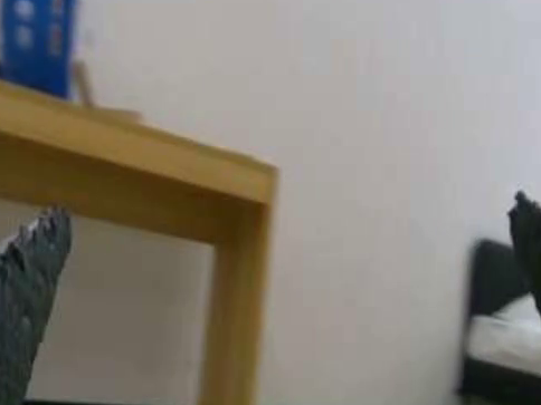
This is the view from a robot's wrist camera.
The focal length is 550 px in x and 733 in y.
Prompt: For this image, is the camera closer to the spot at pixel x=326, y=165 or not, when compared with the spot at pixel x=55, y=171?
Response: no

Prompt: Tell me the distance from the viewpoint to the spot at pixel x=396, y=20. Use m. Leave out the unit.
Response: 2.73

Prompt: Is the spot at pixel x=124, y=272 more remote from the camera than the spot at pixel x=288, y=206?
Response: no

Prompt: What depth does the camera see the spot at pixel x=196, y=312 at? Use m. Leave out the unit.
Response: 2.16

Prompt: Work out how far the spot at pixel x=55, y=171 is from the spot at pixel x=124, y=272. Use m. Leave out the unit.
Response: 0.41

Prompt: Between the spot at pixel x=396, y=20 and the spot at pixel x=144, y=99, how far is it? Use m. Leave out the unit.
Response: 1.34

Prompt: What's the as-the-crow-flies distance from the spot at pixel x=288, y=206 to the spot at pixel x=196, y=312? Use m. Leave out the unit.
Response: 0.53

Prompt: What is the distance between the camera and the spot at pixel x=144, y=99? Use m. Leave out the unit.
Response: 2.06

